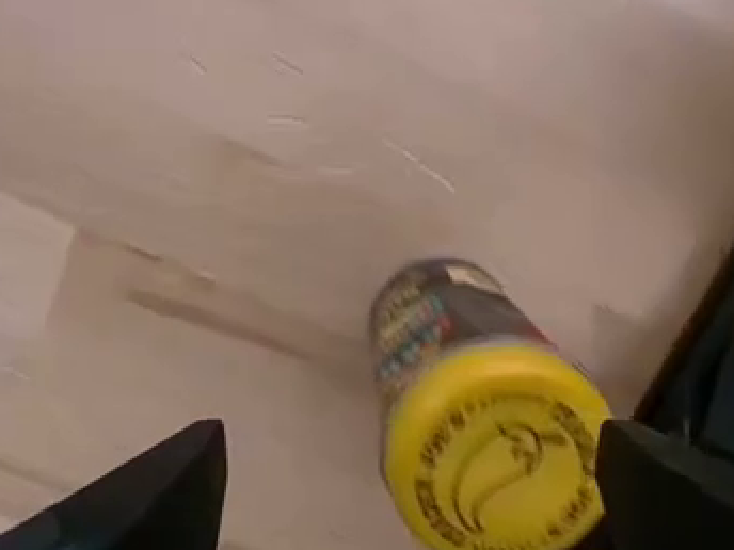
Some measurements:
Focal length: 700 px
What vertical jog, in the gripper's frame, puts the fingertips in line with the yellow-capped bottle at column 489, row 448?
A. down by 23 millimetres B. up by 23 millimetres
A
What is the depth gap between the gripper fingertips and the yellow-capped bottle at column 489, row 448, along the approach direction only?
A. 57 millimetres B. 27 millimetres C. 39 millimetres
C
